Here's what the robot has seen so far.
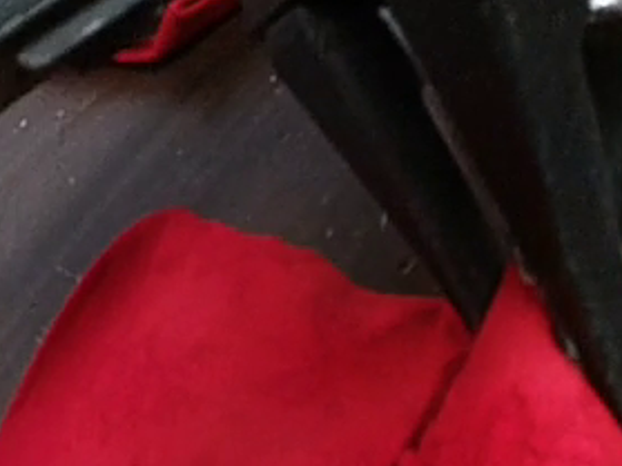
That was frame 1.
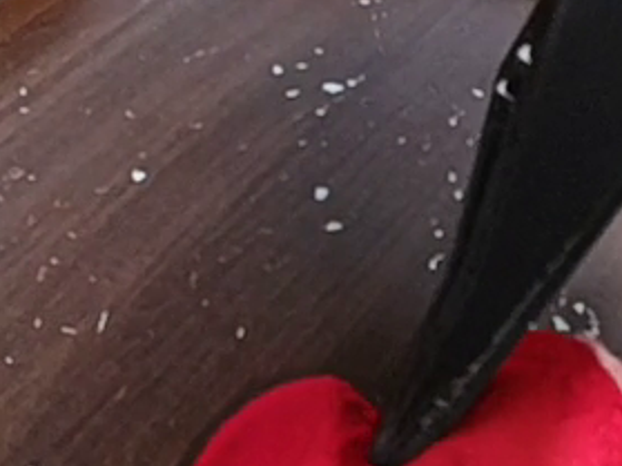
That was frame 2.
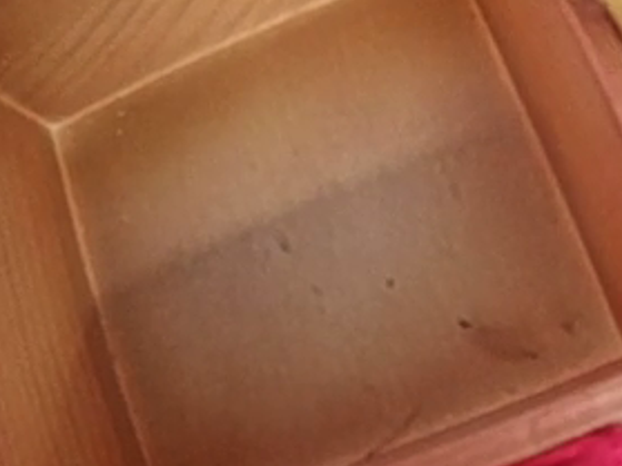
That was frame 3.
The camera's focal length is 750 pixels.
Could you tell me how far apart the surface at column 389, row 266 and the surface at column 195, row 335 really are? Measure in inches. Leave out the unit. 1.4
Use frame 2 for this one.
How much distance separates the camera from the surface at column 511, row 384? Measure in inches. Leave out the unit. 3.9
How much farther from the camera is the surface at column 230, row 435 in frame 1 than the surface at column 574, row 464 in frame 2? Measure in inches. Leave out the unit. 1.6
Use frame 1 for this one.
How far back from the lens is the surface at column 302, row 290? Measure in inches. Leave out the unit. 5.8
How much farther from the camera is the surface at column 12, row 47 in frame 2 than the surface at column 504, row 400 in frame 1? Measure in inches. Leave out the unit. 3.6
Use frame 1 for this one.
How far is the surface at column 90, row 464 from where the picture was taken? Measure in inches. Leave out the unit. 5.1
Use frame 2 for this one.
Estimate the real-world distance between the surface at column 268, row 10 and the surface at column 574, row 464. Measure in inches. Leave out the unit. 6.5
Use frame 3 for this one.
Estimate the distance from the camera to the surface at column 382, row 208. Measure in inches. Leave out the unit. 4.8
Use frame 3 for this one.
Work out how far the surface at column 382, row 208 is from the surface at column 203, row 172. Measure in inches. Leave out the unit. 1.3
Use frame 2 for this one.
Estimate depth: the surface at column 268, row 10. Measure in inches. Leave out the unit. 8.5
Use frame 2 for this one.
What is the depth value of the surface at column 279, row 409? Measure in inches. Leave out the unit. 4.8
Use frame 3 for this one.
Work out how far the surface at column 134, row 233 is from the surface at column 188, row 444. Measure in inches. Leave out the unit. 1.5
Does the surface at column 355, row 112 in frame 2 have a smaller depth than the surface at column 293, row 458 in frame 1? No
